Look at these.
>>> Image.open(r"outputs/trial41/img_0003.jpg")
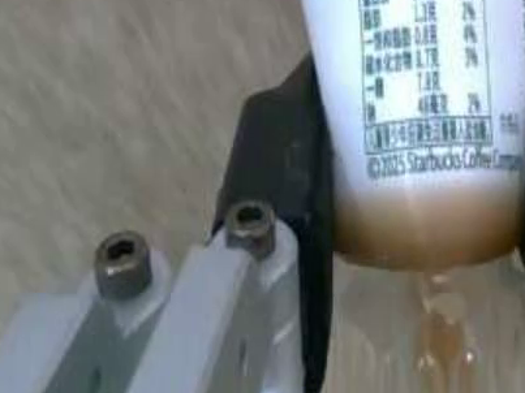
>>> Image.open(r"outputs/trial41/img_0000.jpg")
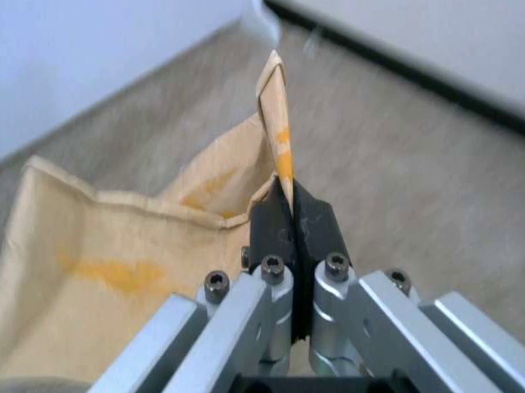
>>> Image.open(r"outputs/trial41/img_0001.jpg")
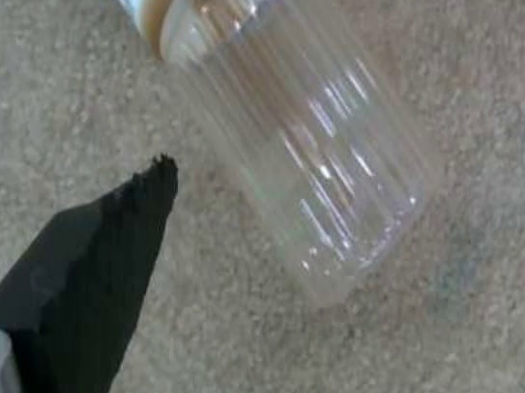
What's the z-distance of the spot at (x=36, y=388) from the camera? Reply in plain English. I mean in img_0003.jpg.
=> The distance from the camera to the spot at (x=36, y=388) is 7.5 centimetres.
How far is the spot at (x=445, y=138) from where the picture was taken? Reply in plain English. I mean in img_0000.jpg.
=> Seen from the camera, the spot at (x=445, y=138) lies at a depth of 64.7 centimetres.
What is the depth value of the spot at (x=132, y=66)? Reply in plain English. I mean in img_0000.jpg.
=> The range from the camera to the spot at (x=132, y=66) is 59.3 centimetres.
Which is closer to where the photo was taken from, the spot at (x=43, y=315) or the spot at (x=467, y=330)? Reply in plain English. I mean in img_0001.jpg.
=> Of the two, the spot at (x=43, y=315) and the spot at (x=467, y=330), the one nearest the camera is the spot at (x=43, y=315).
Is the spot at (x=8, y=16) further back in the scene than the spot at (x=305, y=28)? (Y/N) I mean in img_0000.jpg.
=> N
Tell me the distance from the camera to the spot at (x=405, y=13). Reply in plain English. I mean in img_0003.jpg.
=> The spot at (x=405, y=13) is at a depth of 9.7 centimetres.
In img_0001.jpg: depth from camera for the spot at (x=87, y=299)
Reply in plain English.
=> The estimated depth of the spot at (x=87, y=299) from the camera is 9.1 centimetres.
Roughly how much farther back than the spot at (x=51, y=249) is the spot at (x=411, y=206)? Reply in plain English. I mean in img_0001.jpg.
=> Behind the spot at (x=51, y=249), at a greater camera distance, sits the spot at (x=411, y=206), by 8.0 centimetres.
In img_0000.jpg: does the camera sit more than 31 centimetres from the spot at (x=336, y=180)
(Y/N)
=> Y
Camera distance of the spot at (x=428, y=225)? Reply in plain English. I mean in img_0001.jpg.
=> The z-distance from the camera to the spot at (x=428, y=225) is 17.1 centimetres.
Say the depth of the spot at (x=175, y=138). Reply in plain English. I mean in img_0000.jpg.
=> The distance between the lens and the spot at (x=175, y=138) is 55.9 centimetres.
